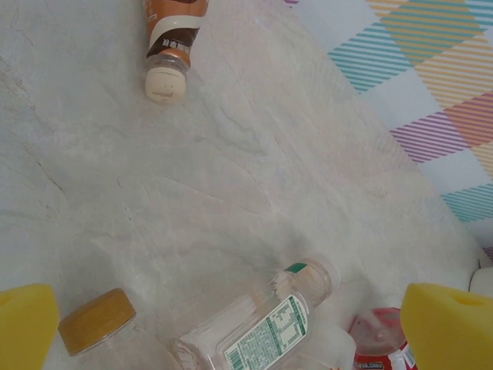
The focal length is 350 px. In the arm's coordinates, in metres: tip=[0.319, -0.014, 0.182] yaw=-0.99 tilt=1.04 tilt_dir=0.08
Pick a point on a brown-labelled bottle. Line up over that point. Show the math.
Brown-labelled bottle: at (177, 12)
Going straight down, the gripper lands at: (77, 311)
Gap right in the picture ~ 0.035 m
Gap up in the picture ~ 0.225 m
Picture right, in the arm's axes = (cos(yaw), sin(yaw)) = (cos(-0.99), sin(-0.99)) = (0.549, -0.836)
Picture up, in the arm's axes = (-sin(yaw), cos(yaw)) = (0.836, 0.549)
Move = gap right * picture right + gap up * picture up = 0.035 * (0.549, -0.836) + 0.225 * (0.836, 0.549) = (0.207, 0.094) m
New position = tip + move = (0.319, -0.014) + (0.207, 0.094) = (0.526, 0.080) m
Distance to move = sqrt(0.207**2 + 0.094**2) = 0.227 m
Already lined up (within 0.02 m)? 0.227 >= 0.02, so no
